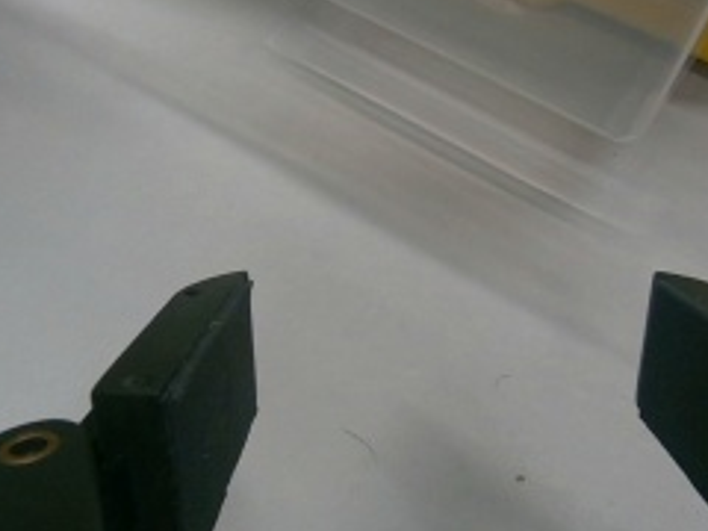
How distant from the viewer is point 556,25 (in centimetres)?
22.6

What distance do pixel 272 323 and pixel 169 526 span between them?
88mm

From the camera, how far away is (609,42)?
0.221 m

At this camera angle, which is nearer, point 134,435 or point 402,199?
point 134,435

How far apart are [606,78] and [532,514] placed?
0.147m

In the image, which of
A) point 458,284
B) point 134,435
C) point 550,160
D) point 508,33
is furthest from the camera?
point 508,33

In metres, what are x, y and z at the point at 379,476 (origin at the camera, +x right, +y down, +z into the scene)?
(0.006, 0.046, 0.137)

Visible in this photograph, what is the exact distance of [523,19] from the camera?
22.8 centimetres

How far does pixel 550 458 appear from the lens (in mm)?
139

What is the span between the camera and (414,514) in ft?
0.434

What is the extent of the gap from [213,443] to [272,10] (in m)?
0.184

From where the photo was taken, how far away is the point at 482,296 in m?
0.163

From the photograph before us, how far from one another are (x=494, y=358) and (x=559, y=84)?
0.105m

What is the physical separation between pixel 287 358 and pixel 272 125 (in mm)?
78

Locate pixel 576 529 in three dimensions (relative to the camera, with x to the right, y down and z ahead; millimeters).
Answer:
(47, 56, 131)

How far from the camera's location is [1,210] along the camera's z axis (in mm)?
176

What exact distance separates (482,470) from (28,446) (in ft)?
0.315

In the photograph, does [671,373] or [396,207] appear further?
[396,207]

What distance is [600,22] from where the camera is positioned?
8.63 inches

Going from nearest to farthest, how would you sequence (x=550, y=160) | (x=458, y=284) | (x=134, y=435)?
(x=134, y=435) → (x=458, y=284) → (x=550, y=160)

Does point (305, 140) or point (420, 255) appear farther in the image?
point (305, 140)

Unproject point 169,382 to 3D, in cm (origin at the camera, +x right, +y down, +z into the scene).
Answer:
(-2.0, 1.3, 7.0)

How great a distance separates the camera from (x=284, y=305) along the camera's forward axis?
161mm
